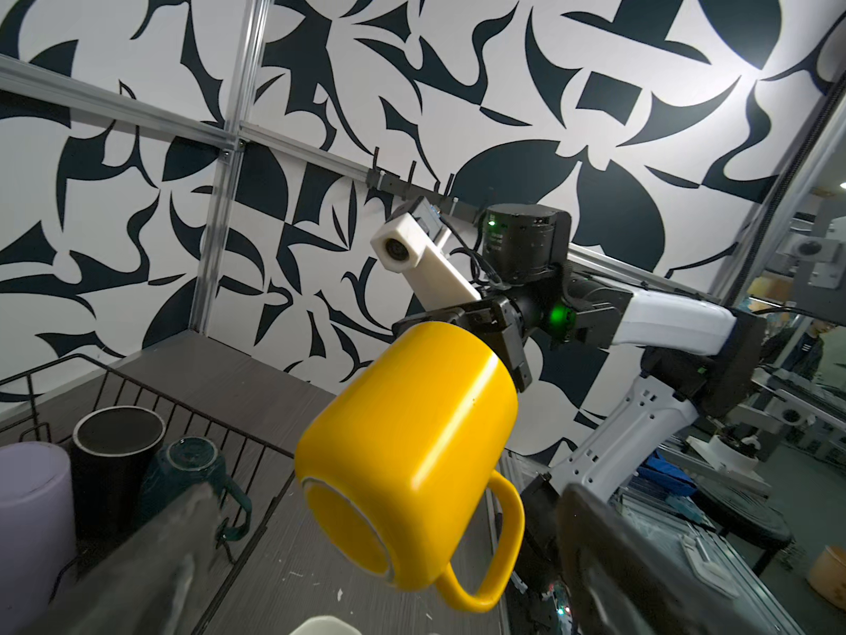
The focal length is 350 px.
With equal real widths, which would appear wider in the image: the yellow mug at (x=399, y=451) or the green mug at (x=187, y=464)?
The yellow mug.
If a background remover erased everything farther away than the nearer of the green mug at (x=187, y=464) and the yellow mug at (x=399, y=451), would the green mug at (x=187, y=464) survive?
No.
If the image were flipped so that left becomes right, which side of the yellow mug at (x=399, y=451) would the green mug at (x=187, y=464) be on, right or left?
Right.
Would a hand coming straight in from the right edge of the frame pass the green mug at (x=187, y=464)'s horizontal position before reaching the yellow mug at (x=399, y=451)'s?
No.
